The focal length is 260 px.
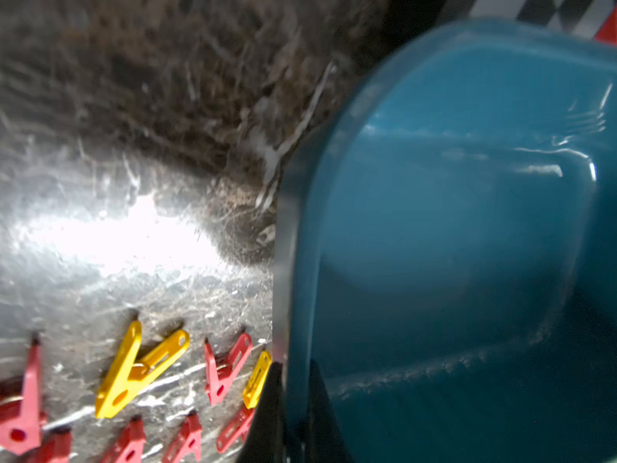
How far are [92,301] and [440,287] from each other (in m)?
0.179

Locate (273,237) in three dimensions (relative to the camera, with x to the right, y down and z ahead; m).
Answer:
(-0.020, 0.003, 0.146)

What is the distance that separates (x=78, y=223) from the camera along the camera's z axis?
8.9 centimetres

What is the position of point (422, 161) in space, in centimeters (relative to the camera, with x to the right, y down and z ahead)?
(5.6, -3.3, 13.4)

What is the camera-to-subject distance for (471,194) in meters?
0.152

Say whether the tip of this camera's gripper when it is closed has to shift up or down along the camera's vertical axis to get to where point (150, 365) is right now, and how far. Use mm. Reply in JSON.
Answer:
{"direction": "down", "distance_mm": 20}

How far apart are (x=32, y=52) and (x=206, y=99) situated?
4.7 cm

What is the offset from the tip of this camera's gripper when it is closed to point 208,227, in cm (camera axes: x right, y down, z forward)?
(-4.0, -5.0, 2.3)

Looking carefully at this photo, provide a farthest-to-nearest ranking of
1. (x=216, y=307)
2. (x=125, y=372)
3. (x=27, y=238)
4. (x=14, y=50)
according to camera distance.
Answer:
(x=216, y=307) > (x=125, y=372) > (x=27, y=238) > (x=14, y=50)

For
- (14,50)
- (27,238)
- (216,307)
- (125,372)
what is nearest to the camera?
(14,50)

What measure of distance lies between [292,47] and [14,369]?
173mm

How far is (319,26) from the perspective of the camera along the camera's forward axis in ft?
0.334

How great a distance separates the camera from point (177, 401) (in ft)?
0.585

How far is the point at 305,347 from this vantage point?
6.7 centimetres

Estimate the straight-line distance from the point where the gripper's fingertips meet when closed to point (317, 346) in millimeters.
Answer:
47

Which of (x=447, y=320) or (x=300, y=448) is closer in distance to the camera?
(x=300, y=448)

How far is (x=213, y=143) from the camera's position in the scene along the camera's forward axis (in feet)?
0.334

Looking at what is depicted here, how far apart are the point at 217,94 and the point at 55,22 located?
46 millimetres

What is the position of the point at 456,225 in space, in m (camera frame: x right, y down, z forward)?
(0.083, -0.004, 0.153)

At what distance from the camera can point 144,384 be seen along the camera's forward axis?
0.434 ft

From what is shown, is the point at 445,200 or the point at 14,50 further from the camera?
the point at 445,200

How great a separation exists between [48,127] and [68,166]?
1.2 centimetres

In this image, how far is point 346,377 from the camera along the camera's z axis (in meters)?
0.150

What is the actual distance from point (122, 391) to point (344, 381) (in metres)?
0.116

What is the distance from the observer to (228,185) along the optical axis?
0.114 metres

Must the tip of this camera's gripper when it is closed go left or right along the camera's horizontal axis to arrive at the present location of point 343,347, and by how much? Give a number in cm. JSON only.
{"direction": "right", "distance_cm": 2.6}
